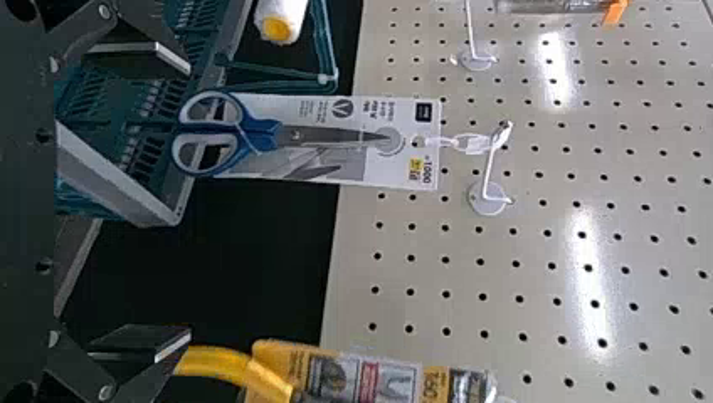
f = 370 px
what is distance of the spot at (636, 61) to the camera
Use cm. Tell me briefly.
The z-distance from the camera to the spot at (636, 61) is 38.9 centimetres.
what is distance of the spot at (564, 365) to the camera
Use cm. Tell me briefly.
The z-distance from the camera to the spot at (564, 365) is 26.8 centimetres.
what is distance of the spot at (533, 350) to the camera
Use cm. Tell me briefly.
The z-distance from the camera to the spot at (533, 350) is 27.3 centimetres.
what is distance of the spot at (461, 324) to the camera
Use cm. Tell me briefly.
The z-distance from the camera to the spot at (461, 324) is 28.5 centimetres.
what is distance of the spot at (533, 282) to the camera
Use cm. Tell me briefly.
The z-distance from the camera to the spot at (533, 282) is 29.5 centimetres.
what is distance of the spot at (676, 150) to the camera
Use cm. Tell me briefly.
The z-distance from the camera to the spot at (676, 150) is 33.9 centimetres.
